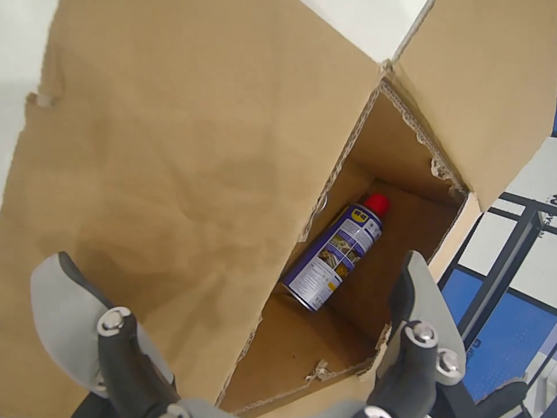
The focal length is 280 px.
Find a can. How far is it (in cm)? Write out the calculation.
Position in the image: (331, 257)
Endpoints: (296, 298), (384, 196)
Size in pixels = √((384 - 296)² + (298 - 196)²) = 135 px
Real size ≈ 20.5 cm
Distance = focal length × real size / size in pixels = 280 × 20.5 / 135 = 42.5 cm
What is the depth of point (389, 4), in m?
0.305
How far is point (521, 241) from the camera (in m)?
0.854
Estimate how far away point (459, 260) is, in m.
2.710
